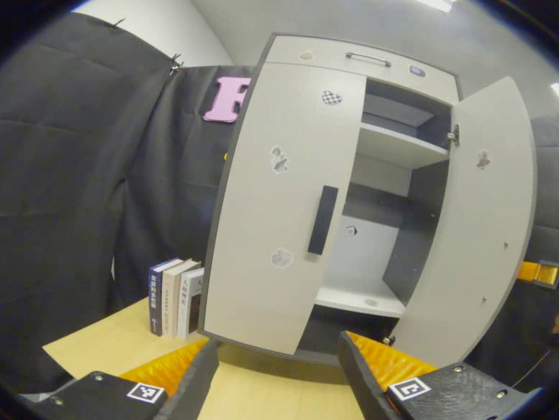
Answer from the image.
[INFO] depth to the surface at (x=120, y=137) (cm): 100.4
[INFO] nearer of the surface at (x=127, y=278) and the surface at (x=459, y=236): surface at (x=459, y=236)
[INFO] direct distance the surface at (x=120, y=137)–the surface at (x=127, y=278) (cm): 96.1
[INFO] depth at the surface at (x=123, y=270) (cm): 113.4
[INFO] estimated depth of the surface at (x=171, y=64) (cm): 121.0
[INFO] the surface at (x=433, y=126) depth value (cm): 60.0
